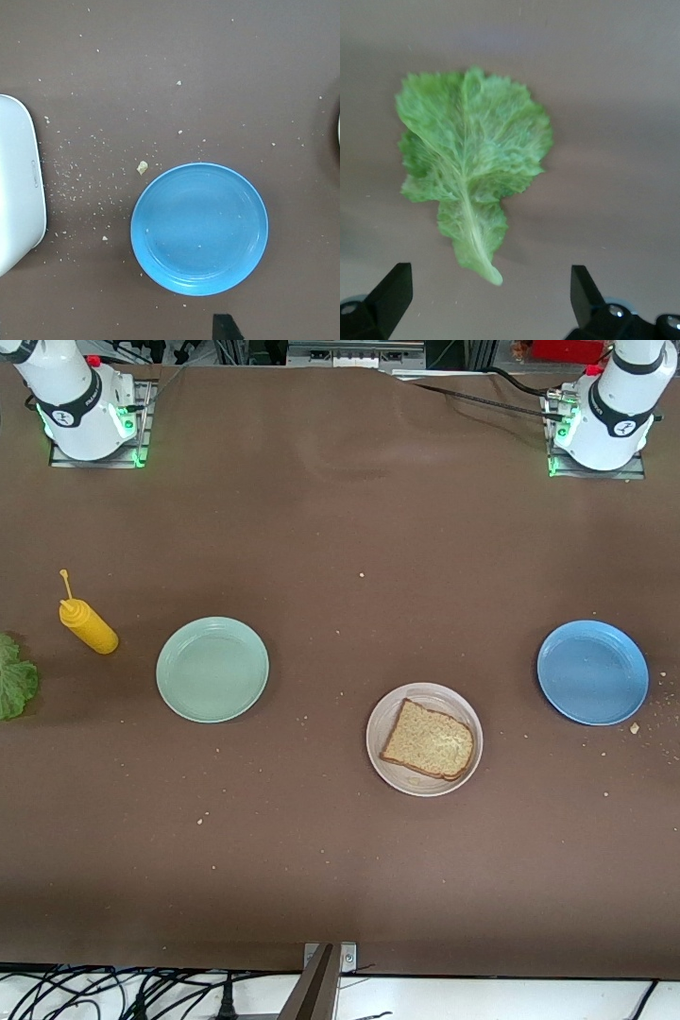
**am I lined up on the blue plate at pixel (199,228) to within 0.05 m**
No.

**How far away does the blue plate at pixel (199,228) sit from the point where this was shot? In m, please. Answer in a sentence.**
It's about 0.542 m away.

